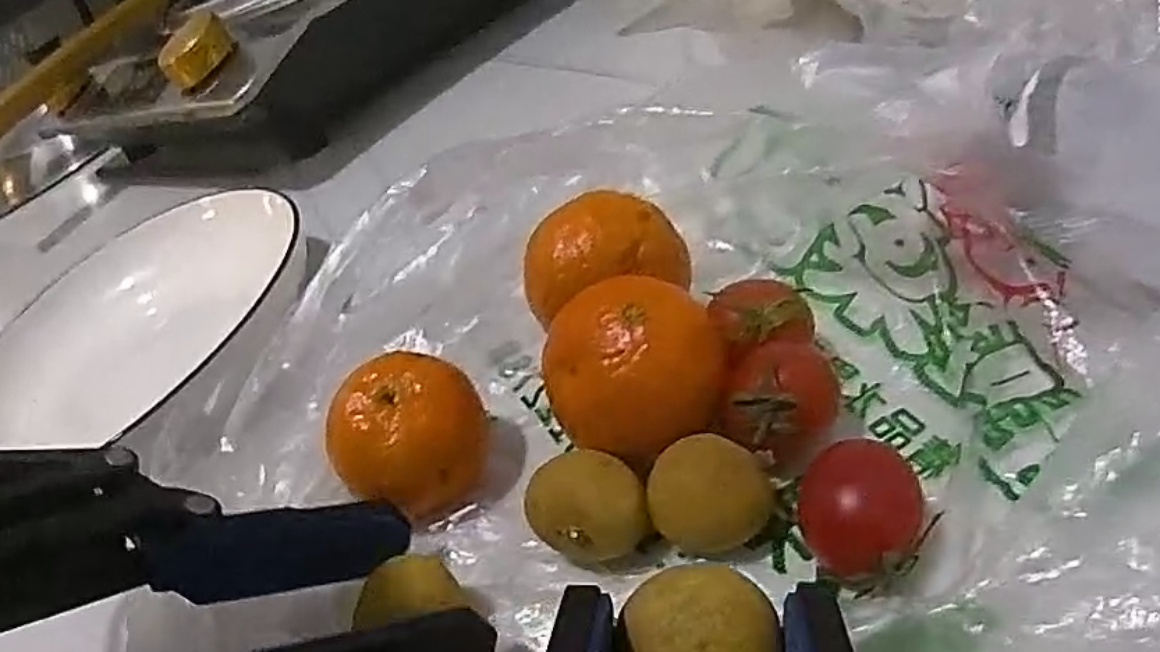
For a robot that picked up the red tomato seen at [858, 486], which way would it carry it to reach the round white plate seen at [192, 286], left or right in the frame?
Left
So to get the round white plate seen at [192, 286] to the red tomato seen at [858, 486], are we moving it closer to the camera or farther from the camera?
Closer
Is the red tomato seen at [858, 486] more than 1 centimetre in width? Reply YES or NO.
YES
The red tomato seen at [858, 486] remains still. In the picture, must the round white plate seen at [192, 286] travel down or up to get to it?
Down
